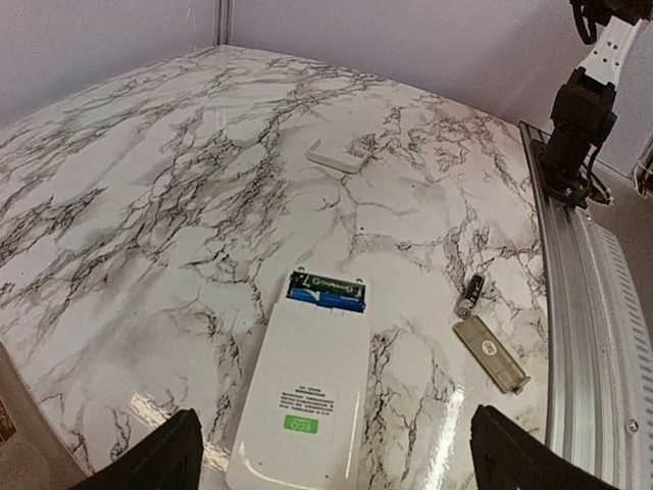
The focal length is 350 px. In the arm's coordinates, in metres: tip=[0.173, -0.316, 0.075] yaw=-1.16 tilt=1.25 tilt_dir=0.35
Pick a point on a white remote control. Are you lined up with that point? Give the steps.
White remote control: pixel (304, 392)
Going straight down, the gripper lands at: (318, 464)
Offset right in the image ~ -0.007 m
Offset up in the image ~ 0.034 m
Image right, in the arm's axes = (cos(yaw), sin(yaw)) = (cos(-1.16), sin(-1.16)) = (0.399, -0.917)
Image up, in the arm's axes = (-sin(yaw), cos(yaw)) = (0.917, 0.399)
Move = offset right * image right + offset up * image up = -0.007 * (0.399, -0.917) + 0.034 * (0.917, 0.399) = (0.028, 0.020) m
Goal = tip + move = (0.173, -0.316) + (0.028, 0.020) = (0.201, -0.296) m
Length of the move = sqrt(0.028**2 + 0.020**2) = 0.034 m
Lined up (within 0.02 m)? 0.034 >= 0.02, so no
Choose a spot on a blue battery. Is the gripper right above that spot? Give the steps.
Blue battery: pixel (329, 298)
Going straight down, the gripper lands at: (318, 464)
Offset right in the image ~ 0.004 m
Offset up in the image ~ 0.093 m
Image right, in the arm's axes = (cos(yaw), sin(yaw)) = (cos(-1.16), sin(-1.16)) = (0.399, -0.917)
Image up, in the arm's axes = (-sin(yaw), cos(yaw)) = (0.917, 0.399)
Move = offset right * image right + offset up * image up = 0.004 * (0.399, -0.917) + 0.093 * (0.917, 0.399) = (0.087, 0.033) m
Goal = tip + move = (0.173, -0.316) + (0.087, 0.033) = (0.260, -0.283) m
Length of the move = sqrt(0.087**2 + 0.033**2) = 0.093 m
Lined up (within 0.02 m)? 0.093 >= 0.02, so no
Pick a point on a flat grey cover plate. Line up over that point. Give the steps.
Flat grey cover plate: pixel (492, 353)
Going straight down, the gripper lands at: (318, 464)
Offset right in the image ~ 0.111 m
Offset up in the image ~ 0.069 m
Image right, in the arm's axes = (cos(yaw), sin(yaw)) = (cos(-1.16), sin(-1.16)) = (0.399, -0.917)
Image up, in the arm's axes = (-sin(yaw), cos(yaw)) = (0.917, 0.399)
Move = offset right * image right + offset up * image up = 0.111 * (0.399, -0.917) + 0.069 * (0.917, 0.399) = (0.108, -0.074) m
Goal = tip + move = (0.173, -0.316) + (0.108, -0.074) = (0.281, -0.390) m
Length of the move = sqrt(0.108**2 + (-0.074)**2) = 0.131 m
Lined up before moving (within 0.02 m)? 0.131 >= 0.02, so no
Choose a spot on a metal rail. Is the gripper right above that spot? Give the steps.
Metal rail: pixel (576, 307)
Going straight down, the gripper lands at: (318, 464)
Offset right in the image ~ 0.219 m
Offset up in the image ~ 0.112 m
Image right, in the arm's axes = (cos(yaw), sin(yaw)) = (cos(-1.16), sin(-1.16)) = (0.399, -0.917)
Image up, in the arm's axes = (-sin(yaw), cos(yaw)) = (0.917, 0.399)
Move = offset right * image right + offset up * image up = 0.219 * (0.399, -0.917) + 0.112 * (0.917, 0.399) = (0.190, -0.156) m
Goal = tip + move = (0.173, -0.316) + (0.190, -0.156) = (0.363, -0.472) m
Length of the move = sqrt(0.190**2 + (-0.156)**2) = 0.246 m
Lined up (within 0.02 m)? 0.246 >= 0.02, so no
